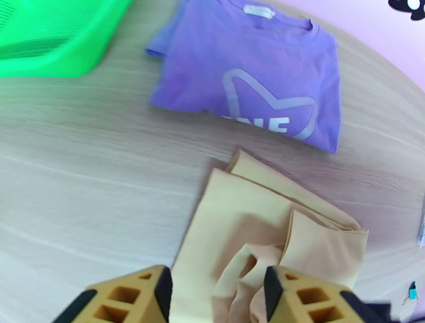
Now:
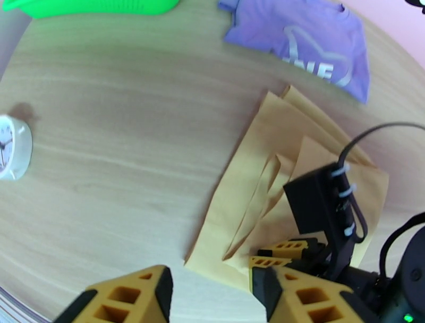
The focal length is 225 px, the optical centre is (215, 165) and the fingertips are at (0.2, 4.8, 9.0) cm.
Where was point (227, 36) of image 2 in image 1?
[151, 99]
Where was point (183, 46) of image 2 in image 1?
[105, 116]
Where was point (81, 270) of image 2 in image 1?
out of view
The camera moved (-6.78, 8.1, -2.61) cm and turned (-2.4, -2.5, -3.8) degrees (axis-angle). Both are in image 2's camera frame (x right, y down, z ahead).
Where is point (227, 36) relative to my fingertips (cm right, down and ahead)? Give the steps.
Match in image 1: (151, 99)
Lens distortion: too large to triangulate
Estimated depth: about 24.9 cm
Right of the camera: about 1.5 cm
Down from the camera: about -16.4 cm
Offset = (right, down, depth) - fingertips = (1.5, -16.4, 24.9) - (0.2, 4.8, 9.0) = (1.3, -21.2, 15.9) cm
Between the fingers? no
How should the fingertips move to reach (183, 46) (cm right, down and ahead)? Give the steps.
Match in image 1: (105, 116)
Lens distortion: too large to triangulate
Estimated depth: about 25.5 cm
Right of the camera: about -4.2 cm
Down from the camera: about -15.3 cm
Offset = (right, down, depth) - fingertips = (-4.2, -15.3, 25.5) - (0.2, 4.8, 9.0) = (-4.4, -20.1, 16.5) cm
Between the fingers? no
